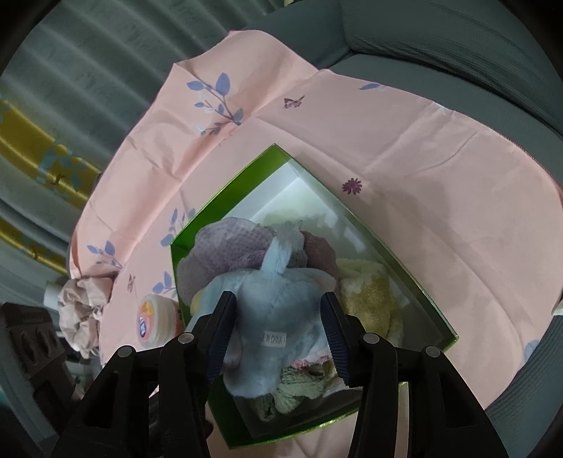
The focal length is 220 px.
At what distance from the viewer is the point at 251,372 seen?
98mm

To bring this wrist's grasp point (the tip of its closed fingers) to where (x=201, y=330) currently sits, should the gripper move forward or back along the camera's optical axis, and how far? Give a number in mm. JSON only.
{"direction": "back", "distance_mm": 45}

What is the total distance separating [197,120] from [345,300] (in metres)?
0.512

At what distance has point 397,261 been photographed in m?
0.128

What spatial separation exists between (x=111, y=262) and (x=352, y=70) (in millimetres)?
909

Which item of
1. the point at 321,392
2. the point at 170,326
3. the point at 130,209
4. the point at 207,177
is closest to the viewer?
the point at 321,392

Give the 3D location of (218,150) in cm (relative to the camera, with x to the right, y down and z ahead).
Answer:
(-14.3, -21.1, 46.1)

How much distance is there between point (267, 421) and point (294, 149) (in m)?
0.363

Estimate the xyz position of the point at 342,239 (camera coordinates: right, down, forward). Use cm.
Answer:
(6.9, -0.2, 23.0)

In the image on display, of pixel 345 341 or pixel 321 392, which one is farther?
pixel 321 392

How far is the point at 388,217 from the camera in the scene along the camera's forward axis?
8.56 inches

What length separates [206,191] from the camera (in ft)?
1.348

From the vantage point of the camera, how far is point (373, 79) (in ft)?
1.111

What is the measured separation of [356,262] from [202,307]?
14.0 cm

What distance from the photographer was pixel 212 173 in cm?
42.8

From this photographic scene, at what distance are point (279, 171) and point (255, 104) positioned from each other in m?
0.315

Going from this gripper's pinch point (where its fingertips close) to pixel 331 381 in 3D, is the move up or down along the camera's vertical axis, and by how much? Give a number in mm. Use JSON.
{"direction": "down", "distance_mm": 71}

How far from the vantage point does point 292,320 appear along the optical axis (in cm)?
10.7

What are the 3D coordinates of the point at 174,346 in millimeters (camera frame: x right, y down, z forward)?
(-41, 41, 69)

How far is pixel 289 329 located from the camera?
4.20 inches

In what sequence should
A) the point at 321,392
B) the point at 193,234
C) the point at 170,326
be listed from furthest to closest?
the point at 193,234, the point at 170,326, the point at 321,392

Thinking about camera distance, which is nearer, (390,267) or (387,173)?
(390,267)

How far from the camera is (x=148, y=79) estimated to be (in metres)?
0.600

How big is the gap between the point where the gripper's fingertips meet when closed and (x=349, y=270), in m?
0.087

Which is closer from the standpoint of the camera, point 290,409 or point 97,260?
point 290,409

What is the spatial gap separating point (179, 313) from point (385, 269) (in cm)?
21.1

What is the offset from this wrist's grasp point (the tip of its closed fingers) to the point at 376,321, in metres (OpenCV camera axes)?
(0.072, 0.024, 0.016)
